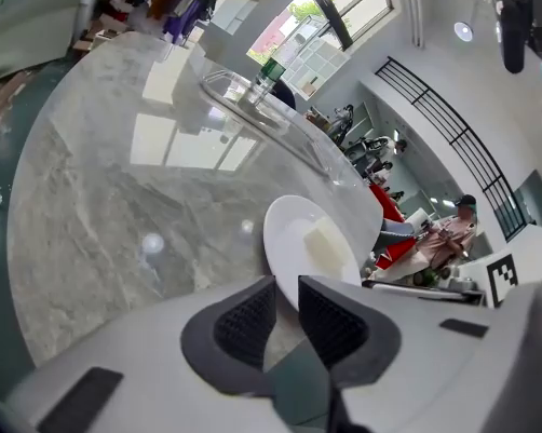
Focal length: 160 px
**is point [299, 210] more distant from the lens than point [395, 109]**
No.

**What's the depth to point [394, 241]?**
Approx. 49.5 cm.

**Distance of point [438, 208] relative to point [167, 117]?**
Approx. 765.6 cm.

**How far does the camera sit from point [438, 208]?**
Approx. 432.4 cm.

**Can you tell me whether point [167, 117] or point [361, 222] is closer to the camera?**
Point [167, 117].

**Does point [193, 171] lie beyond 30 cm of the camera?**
No.

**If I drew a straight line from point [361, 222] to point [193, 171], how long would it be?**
Approx. 38.5 cm.

